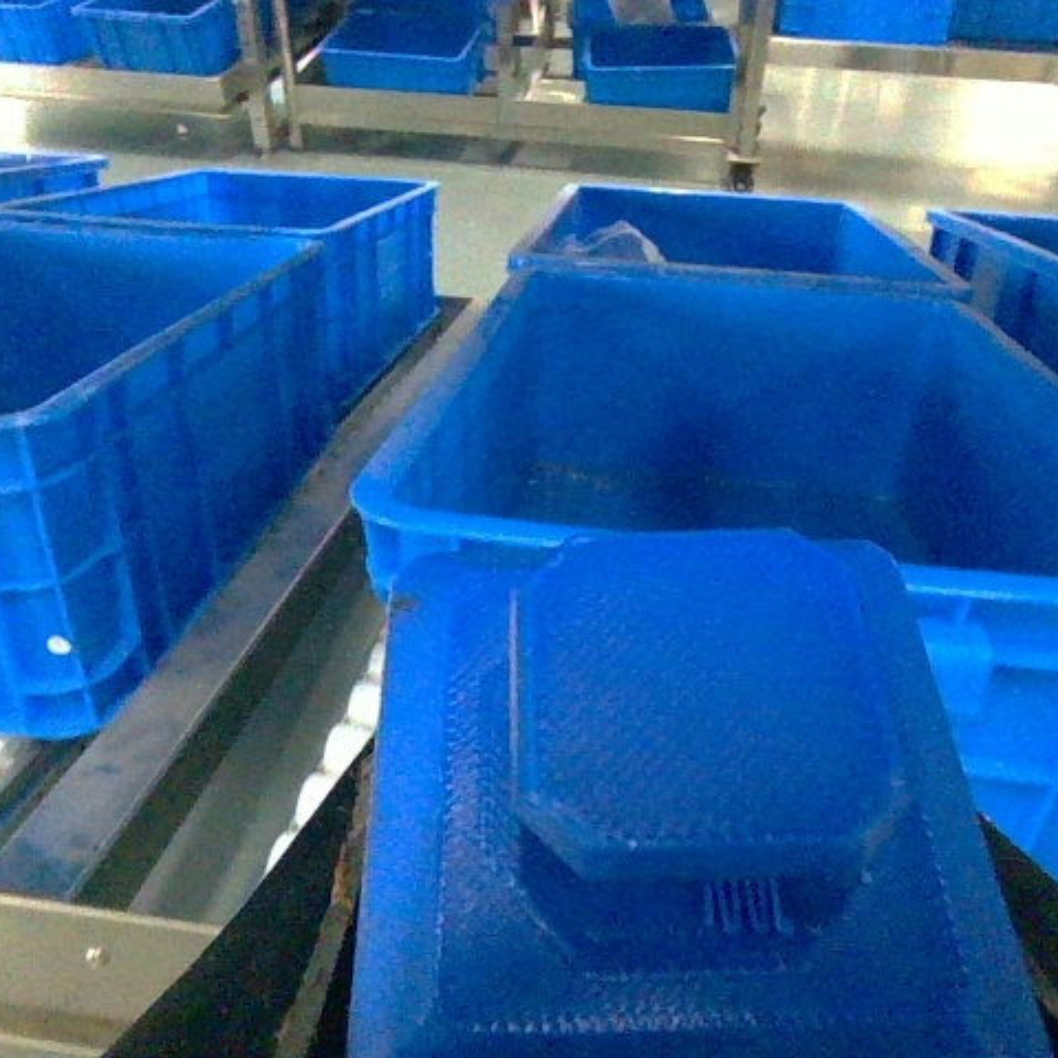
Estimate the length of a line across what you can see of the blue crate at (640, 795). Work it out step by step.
Actual size ≈ 4.5 cm
Edge pixels: (375, 795), (966, 795)
Size in pixels = 966 - 375 = 591 px
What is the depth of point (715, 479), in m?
0.702
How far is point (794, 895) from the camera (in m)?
0.061
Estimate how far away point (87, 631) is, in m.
0.410
